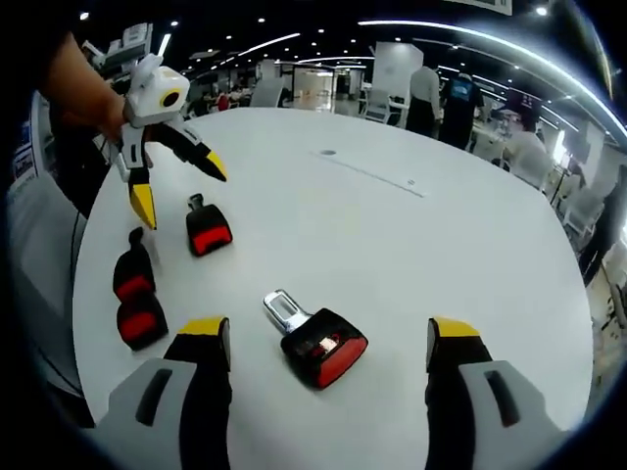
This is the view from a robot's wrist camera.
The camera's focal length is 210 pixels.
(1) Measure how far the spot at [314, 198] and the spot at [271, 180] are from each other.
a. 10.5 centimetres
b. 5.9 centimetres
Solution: a.
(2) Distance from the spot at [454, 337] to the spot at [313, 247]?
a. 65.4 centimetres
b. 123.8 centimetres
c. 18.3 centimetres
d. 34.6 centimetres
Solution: c.
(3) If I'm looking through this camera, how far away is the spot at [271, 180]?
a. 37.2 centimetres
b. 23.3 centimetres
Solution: a.
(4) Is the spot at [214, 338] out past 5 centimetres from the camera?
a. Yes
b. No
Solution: a.
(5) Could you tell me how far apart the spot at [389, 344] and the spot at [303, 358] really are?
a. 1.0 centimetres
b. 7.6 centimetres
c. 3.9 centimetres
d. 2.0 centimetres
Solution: b.
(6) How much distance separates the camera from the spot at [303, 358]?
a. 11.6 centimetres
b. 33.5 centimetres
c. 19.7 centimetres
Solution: a.
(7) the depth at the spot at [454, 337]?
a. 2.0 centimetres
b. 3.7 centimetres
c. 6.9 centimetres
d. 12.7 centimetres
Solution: c.
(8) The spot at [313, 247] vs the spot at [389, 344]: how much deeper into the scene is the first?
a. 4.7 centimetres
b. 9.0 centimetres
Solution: b.
